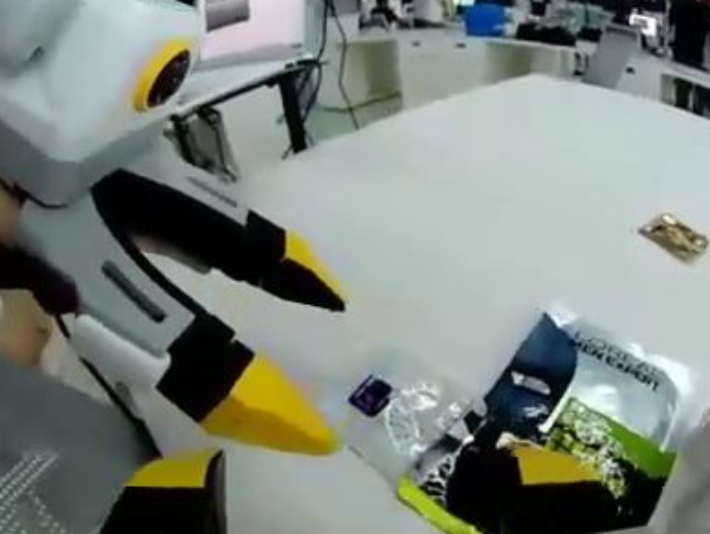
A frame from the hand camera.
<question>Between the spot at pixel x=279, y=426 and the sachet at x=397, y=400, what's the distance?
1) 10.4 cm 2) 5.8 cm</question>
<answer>1) 10.4 cm</answer>
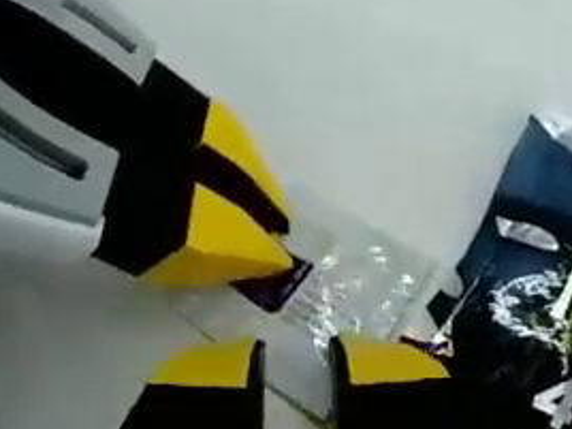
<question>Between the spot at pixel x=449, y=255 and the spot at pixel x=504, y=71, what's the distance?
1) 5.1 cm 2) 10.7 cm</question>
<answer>2) 10.7 cm</answer>
